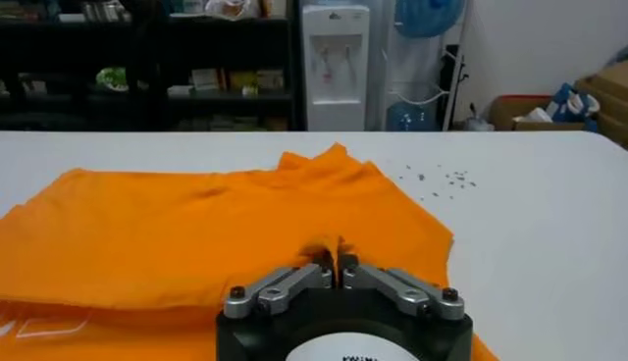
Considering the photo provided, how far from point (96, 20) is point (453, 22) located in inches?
65.93

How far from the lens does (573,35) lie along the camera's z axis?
175.6cm

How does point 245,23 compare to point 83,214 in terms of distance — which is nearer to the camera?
point 83,214

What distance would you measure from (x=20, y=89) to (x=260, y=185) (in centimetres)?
202.1

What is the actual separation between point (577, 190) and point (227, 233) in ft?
1.508

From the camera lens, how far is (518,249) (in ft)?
1.133

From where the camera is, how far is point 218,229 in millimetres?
384

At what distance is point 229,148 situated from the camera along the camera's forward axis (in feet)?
1.826

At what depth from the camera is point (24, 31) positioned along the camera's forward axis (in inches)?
69.58

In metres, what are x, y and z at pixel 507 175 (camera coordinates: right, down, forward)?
(0.274, -0.010, 0.461)

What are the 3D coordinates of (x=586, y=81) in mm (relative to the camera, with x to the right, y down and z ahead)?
(1537, -571, 1822)

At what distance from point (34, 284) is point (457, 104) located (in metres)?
2.092

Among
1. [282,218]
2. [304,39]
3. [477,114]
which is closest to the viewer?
[282,218]

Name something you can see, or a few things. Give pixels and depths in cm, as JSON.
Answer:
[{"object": "cloth", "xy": [197, 236], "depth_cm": 37.3}]

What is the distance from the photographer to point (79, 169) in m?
0.504

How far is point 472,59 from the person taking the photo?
184.7cm

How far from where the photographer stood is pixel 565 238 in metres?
0.355

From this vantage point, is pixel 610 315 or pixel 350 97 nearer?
pixel 610 315
